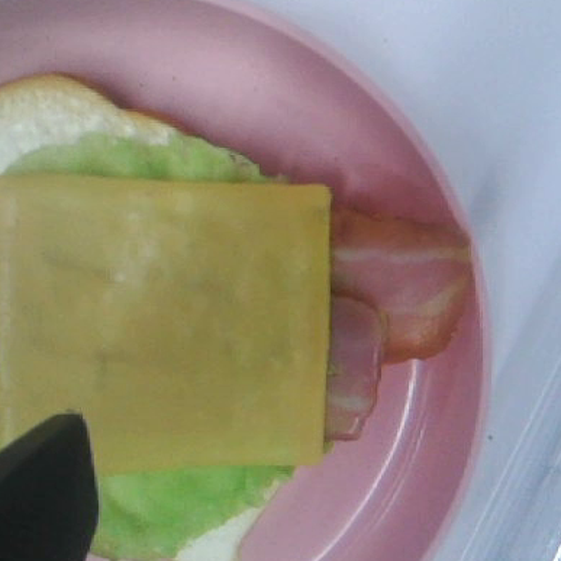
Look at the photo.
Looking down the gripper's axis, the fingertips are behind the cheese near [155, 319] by 71 mm.
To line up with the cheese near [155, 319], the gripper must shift left.
